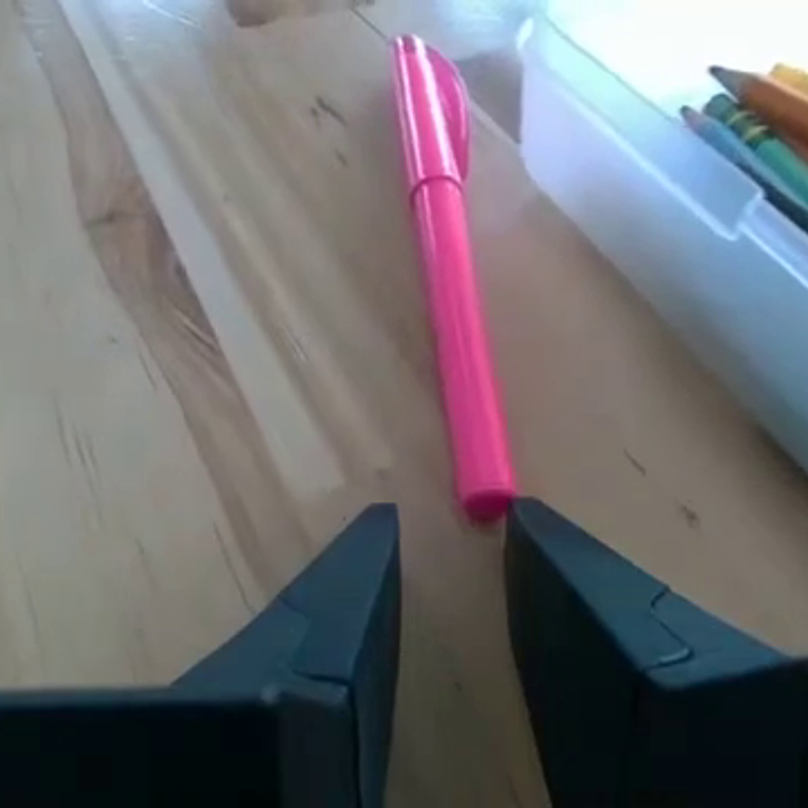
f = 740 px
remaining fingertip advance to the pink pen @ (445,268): 0.023m
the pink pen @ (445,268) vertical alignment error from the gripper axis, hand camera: up by 0.035m
